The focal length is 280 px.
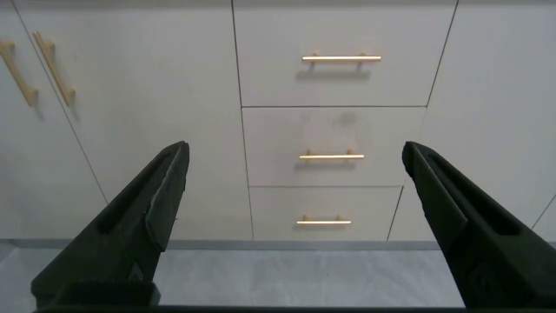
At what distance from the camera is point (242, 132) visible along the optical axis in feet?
2.019

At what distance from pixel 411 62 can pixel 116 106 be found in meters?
0.592

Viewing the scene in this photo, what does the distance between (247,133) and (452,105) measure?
1.398 ft

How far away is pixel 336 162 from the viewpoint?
25.77 inches

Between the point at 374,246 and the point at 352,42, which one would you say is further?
the point at 374,246

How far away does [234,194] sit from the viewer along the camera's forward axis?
2.350 ft

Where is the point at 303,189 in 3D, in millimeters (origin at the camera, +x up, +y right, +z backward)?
(-77, 65, -700)

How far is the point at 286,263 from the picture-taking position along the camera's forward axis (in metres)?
0.851

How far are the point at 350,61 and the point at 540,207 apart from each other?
66.0 cm

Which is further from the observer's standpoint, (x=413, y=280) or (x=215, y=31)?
(x=413, y=280)

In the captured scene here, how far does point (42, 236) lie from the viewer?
0.845 metres

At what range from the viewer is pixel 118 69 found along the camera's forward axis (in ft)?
1.784

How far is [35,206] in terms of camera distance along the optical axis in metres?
0.770

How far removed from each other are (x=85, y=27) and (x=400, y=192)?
74.6cm

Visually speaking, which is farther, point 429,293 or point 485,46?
point 429,293

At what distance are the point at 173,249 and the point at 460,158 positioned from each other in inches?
32.94

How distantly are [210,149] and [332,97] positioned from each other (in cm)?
29.0

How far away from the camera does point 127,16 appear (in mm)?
489

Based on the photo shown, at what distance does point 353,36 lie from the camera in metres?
0.502

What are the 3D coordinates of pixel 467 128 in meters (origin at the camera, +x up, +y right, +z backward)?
(0.064, 0.406, -0.602)

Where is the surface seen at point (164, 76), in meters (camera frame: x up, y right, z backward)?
(0.157, -0.218, -0.550)
